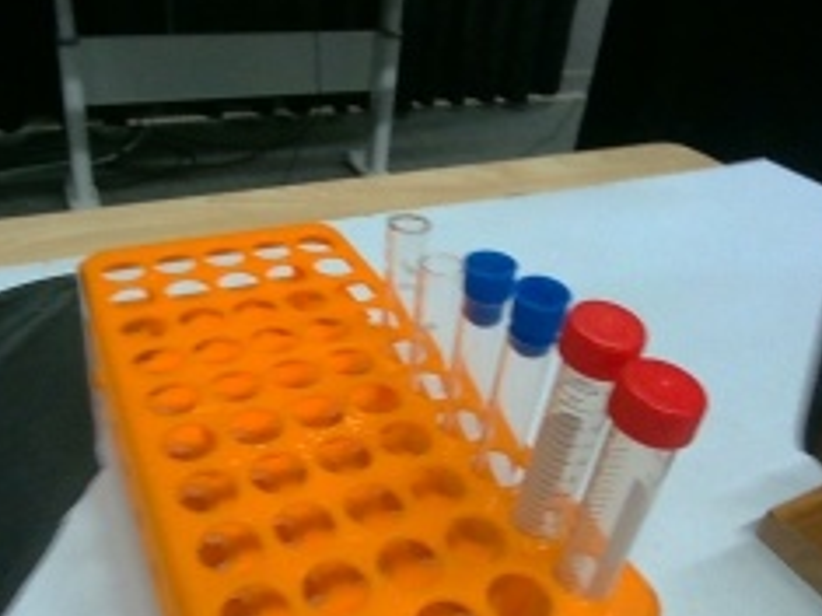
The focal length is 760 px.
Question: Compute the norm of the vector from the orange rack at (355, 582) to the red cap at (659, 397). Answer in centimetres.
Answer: 10.1 cm.

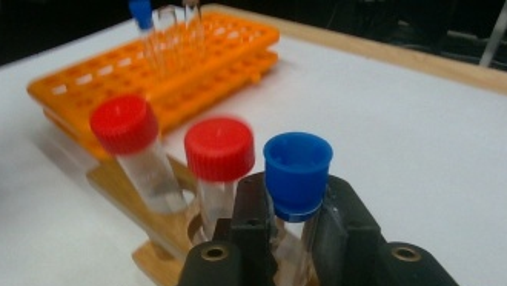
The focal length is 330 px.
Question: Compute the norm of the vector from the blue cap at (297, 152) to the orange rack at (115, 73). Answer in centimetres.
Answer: 31.5 cm.

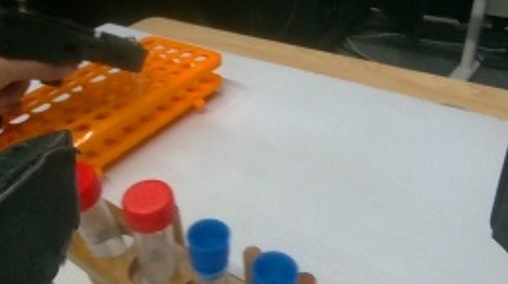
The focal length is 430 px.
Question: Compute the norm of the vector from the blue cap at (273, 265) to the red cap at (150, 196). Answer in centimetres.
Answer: 5.6 cm.

